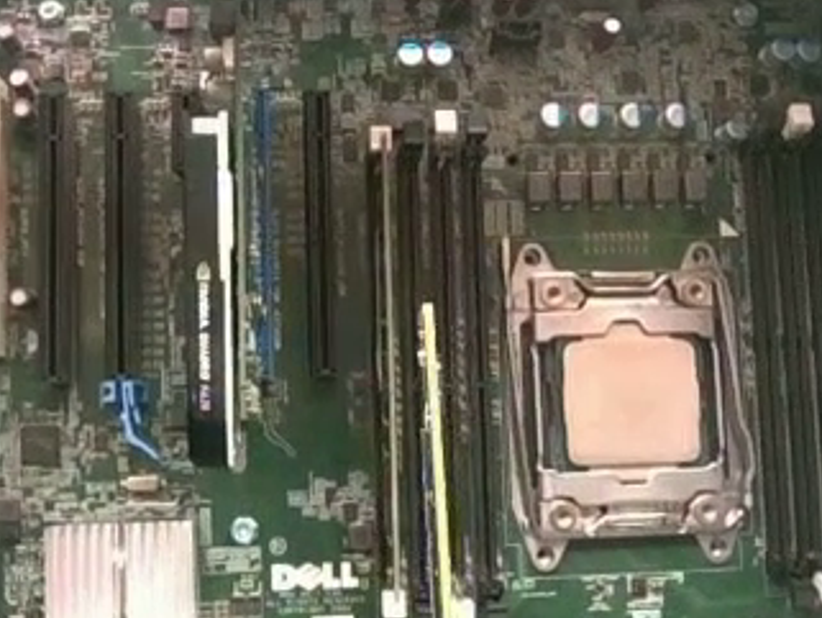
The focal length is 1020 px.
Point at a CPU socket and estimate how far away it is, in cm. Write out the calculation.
Pixel: (631, 442)
Opposite edges: (629, 273), (629, 537)
Span in the image = 537 - 273 = 264 px
Actual span ~ 8.3 cm
Depth = focal length * actual span / span in the image = 1020 * 8.3 / 264 = 32.1 cm
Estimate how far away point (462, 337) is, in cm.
32.2
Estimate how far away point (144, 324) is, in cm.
31.5
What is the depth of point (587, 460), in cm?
31.5
